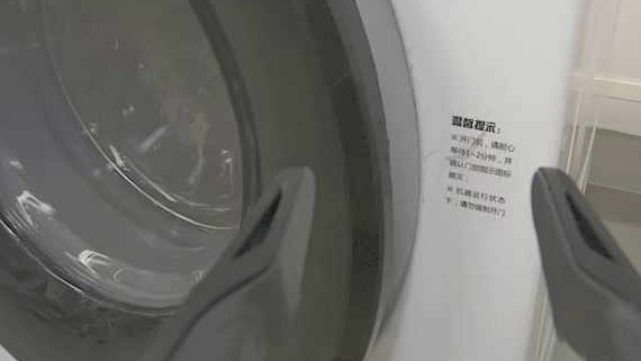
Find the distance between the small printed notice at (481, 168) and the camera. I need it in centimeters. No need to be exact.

24 centimeters

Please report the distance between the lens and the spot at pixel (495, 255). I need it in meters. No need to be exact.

0.25 meters

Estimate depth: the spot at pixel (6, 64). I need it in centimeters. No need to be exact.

43 centimeters

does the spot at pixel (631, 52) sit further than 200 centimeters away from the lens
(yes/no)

No

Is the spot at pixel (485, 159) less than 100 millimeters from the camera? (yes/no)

No

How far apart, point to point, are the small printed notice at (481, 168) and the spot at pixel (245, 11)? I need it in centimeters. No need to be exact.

12 centimeters

